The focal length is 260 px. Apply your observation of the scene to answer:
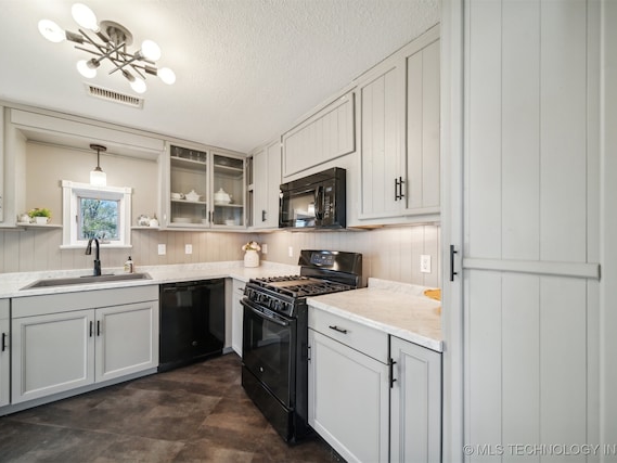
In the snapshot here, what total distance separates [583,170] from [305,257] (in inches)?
81.4

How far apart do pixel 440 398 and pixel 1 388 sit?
2.88 metres

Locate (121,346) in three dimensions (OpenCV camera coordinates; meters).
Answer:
(-1.65, 1.02, 2.33)

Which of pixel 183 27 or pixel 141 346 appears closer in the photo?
pixel 183 27

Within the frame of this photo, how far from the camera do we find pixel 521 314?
787 millimetres

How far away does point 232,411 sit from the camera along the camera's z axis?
1976 millimetres

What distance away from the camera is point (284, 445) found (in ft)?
5.39

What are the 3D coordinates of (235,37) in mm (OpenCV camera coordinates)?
(-393, -1058, 1413)

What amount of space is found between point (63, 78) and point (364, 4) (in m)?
2.04

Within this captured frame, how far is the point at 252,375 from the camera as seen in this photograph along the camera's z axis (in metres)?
2.05

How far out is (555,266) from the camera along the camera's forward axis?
2.38 ft

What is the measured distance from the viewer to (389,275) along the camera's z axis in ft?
6.30

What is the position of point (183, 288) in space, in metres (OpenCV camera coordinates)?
(-1.25, 0.58, 2.62)

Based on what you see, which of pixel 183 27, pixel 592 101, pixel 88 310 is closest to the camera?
pixel 592 101

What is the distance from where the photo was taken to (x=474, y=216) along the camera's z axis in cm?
90

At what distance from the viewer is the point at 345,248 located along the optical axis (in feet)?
7.58

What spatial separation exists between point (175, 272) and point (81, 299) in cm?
94

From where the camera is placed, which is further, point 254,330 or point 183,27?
point 254,330

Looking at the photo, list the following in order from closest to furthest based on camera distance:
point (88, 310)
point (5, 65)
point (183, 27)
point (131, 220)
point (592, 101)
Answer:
point (592, 101) → point (183, 27) → point (5, 65) → point (88, 310) → point (131, 220)

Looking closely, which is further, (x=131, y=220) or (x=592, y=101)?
(x=131, y=220)

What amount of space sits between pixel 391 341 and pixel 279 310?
2.65 ft

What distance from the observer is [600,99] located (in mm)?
645

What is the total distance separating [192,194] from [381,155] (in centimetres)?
228
